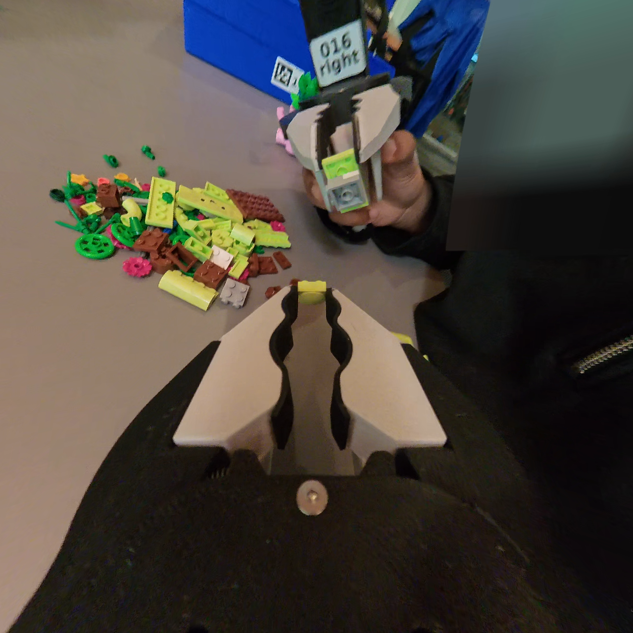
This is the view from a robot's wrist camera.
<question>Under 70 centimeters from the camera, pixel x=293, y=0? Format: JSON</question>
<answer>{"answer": true}</answer>
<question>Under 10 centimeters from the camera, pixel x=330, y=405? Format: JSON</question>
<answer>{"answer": false}</answer>
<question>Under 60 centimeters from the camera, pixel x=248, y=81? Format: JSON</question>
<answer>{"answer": true}</answer>
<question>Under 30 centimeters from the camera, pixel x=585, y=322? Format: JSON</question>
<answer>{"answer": true}</answer>
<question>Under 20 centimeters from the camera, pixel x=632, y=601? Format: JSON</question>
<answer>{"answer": true}</answer>
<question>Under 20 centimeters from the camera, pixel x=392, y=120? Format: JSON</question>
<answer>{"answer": true}</answer>
